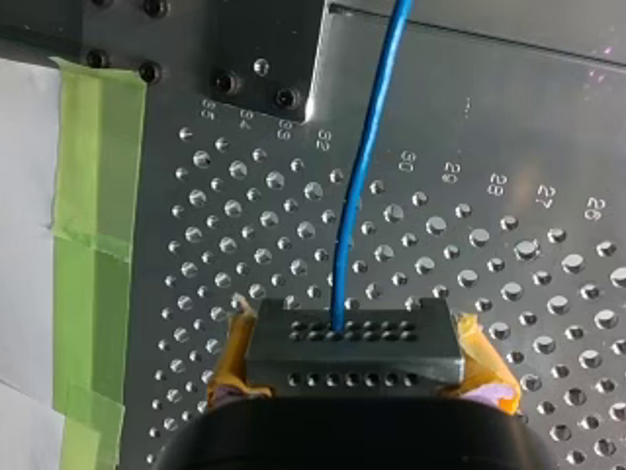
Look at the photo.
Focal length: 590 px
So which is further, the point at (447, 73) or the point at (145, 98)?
point at (145, 98)

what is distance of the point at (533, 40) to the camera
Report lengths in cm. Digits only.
23.1

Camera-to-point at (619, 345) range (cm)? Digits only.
25.1

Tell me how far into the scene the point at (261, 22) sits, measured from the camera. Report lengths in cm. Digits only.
26.5

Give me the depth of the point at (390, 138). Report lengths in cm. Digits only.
26.1

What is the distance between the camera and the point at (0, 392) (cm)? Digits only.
39.5

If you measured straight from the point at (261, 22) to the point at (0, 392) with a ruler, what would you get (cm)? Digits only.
29.7

